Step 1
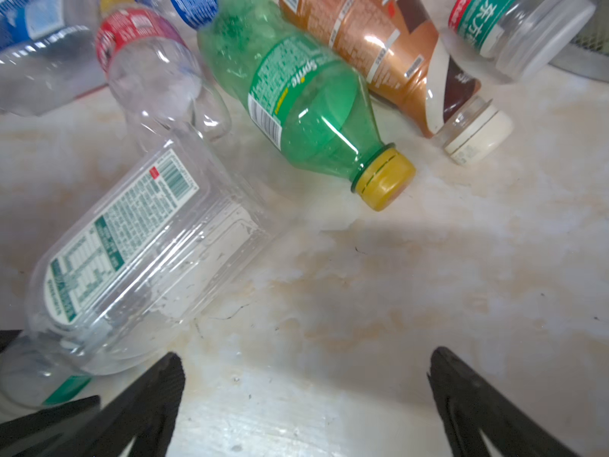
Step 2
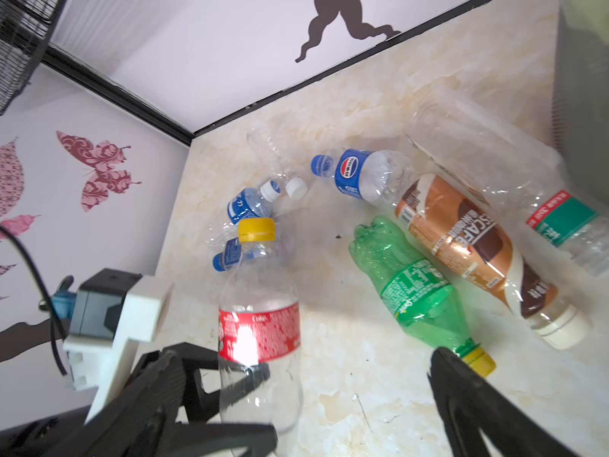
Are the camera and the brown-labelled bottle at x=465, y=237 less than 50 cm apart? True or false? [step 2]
true

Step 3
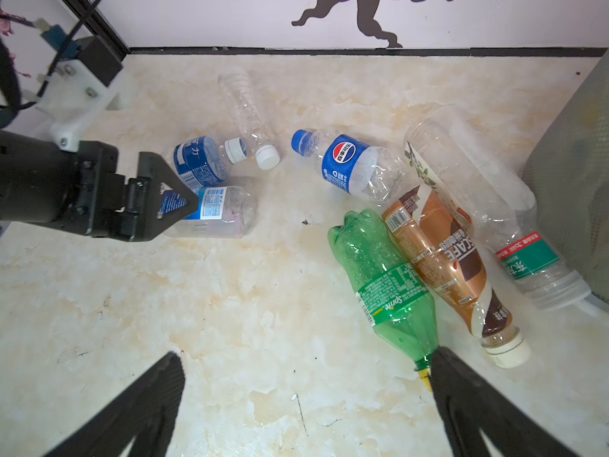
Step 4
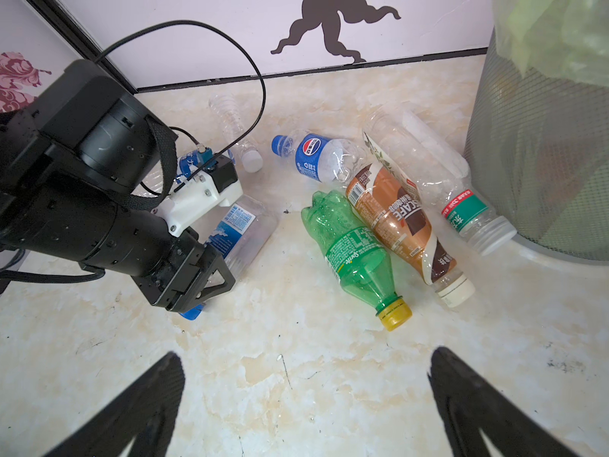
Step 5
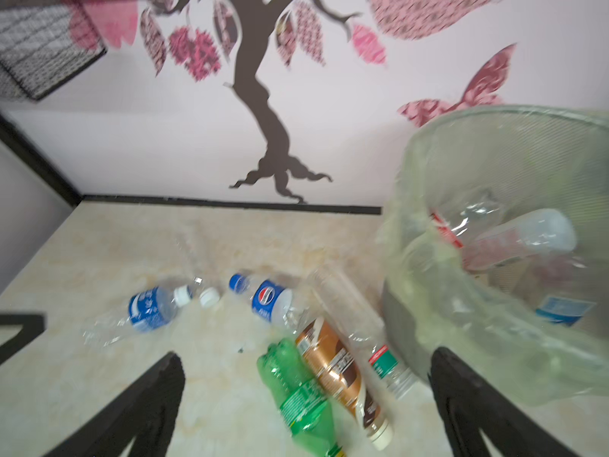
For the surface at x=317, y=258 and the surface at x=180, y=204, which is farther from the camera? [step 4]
From the camera's viewpoint, the farther of the surface at x=317, y=258 and the surface at x=180, y=204 is the surface at x=317, y=258.

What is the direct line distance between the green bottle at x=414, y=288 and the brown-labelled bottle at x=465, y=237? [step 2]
distance from the green bottle at x=414, y=288 to the brown-labelled bottle at x=465, y=237 is roughly 6.0 cm

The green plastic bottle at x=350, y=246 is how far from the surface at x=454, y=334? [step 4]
In the real scene, the surface at x=454, y=334 and the green plastic bottle at x=350, y=246 are separated by 13.5 cm, point to point.

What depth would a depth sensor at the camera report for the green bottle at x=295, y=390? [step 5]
The estimated depth of the green bottle at x=295, y=390 from the camera is 34.3 cm.

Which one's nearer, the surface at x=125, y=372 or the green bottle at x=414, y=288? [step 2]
From the camera's viewpoint, the closer of the surface at x=125, y=372 and the green bottle at x=414, y=288 is the surface at x=125, y=372.

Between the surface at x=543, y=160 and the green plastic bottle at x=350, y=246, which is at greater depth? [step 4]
From the camera's viewpoint, the farther of the surface at x=543, y=160 and the green plastic bottle at x=350, y=246 is the green plastic bottle at x=350, y=246.

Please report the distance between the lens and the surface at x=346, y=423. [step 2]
The estimated depth of the surface at x=346, y=423 from the camera is 29.8 cm.

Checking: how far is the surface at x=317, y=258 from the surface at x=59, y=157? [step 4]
The distance of the surface at x=317, y=258 from the surface at x=59, y=157 is about 26.0 cm.

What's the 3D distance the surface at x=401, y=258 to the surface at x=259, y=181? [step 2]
From the surface at x=401, y=258 to the surface at x=259, y=181 it is 33.8 cm.

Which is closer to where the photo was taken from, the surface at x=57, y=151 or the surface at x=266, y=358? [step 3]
When the surface at x=57, y=151 and the surface at x=266, y=358 are compared by distance to the camera, the closer is the surface at x=57, y=151.

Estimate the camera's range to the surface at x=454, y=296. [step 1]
As far as I can tell, the surface at x=454, y=296 is 14.8 cm from the camera.

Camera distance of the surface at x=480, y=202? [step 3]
The surface at x=480, y=202 sits 24.1 cm from the camera.

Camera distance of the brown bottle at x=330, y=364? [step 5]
The camera depth at the brown bottle at x=330, y=364 is 35.8 cm.

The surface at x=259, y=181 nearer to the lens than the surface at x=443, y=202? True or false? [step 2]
false

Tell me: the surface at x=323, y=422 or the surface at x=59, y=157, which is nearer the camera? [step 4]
Looking at the surface at x=323, y=422 and the surface at x=59, y=157, the camera sits closer to the surface at x=59, y=157.

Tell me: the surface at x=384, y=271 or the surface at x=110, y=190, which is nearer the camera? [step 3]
Looking at the surface at x=384, y=271 and the surface at x=110, y=190, what sits nearer the lens is the surface at x=110, y=190.

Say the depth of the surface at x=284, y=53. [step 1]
The distance from the camera to the surface at x=284, y=53 is 13.0 cm.

